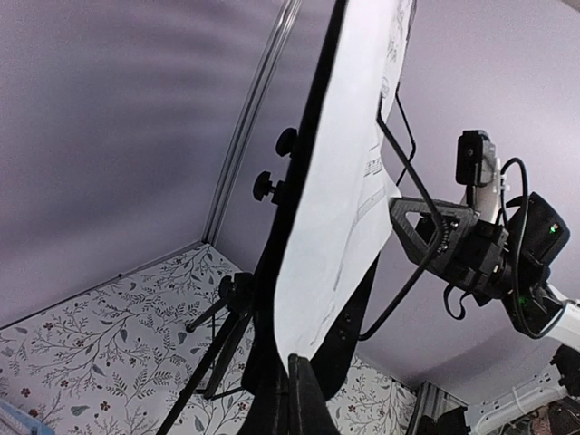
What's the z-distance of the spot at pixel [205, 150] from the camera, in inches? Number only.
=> 27.1
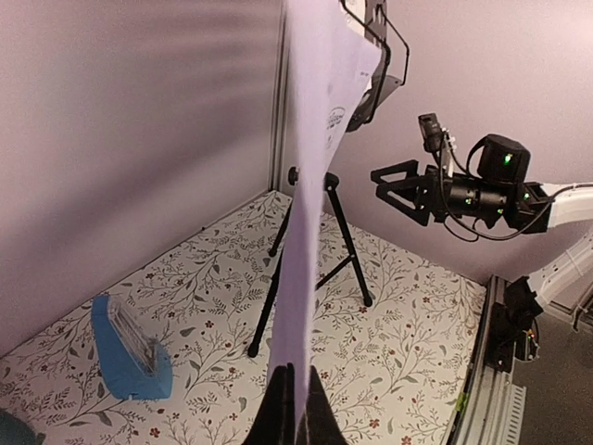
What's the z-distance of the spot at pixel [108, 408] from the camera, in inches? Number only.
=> 15.5
